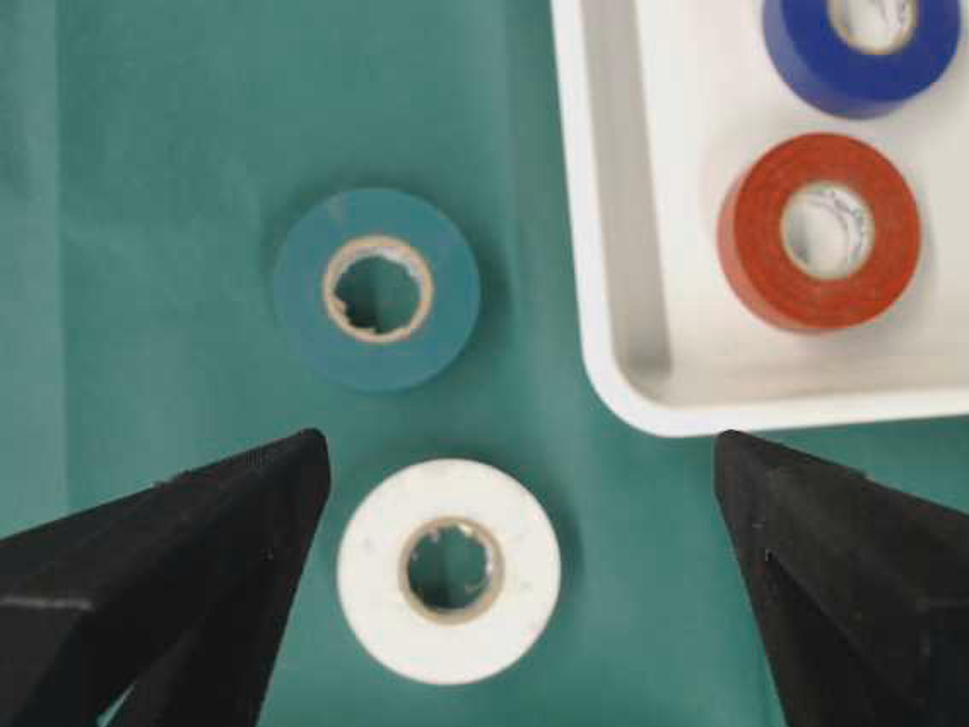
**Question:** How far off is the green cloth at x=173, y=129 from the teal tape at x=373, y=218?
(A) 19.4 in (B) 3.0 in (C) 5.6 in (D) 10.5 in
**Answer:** B

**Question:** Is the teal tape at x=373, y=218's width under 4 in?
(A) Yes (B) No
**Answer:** A

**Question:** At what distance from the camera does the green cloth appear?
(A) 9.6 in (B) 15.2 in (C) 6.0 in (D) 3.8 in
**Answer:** B

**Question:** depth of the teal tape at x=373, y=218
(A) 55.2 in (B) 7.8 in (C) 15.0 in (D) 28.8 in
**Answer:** C

